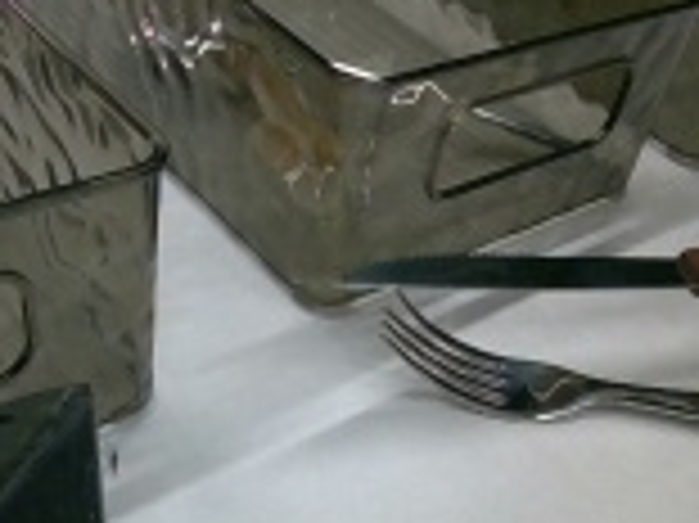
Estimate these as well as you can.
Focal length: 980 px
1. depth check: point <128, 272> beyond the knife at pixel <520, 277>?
No.
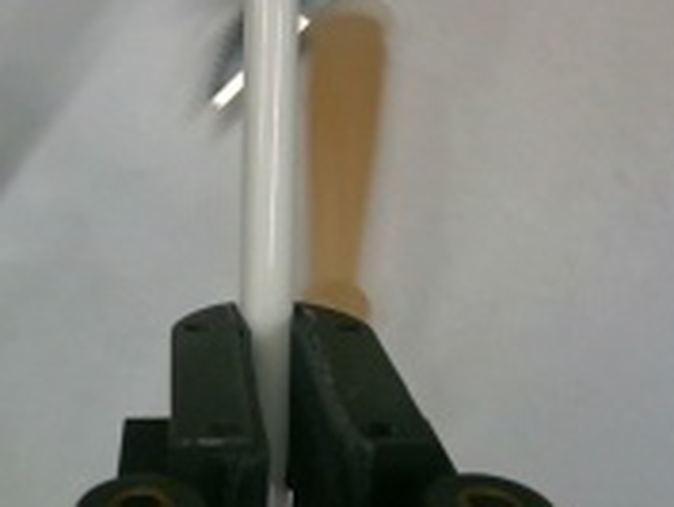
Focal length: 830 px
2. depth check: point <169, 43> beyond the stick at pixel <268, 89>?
Yes.
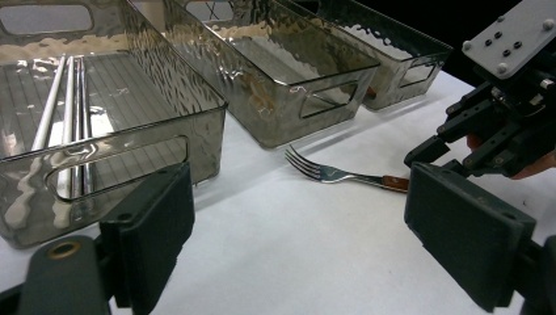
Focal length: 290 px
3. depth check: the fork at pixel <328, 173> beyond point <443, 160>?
No.
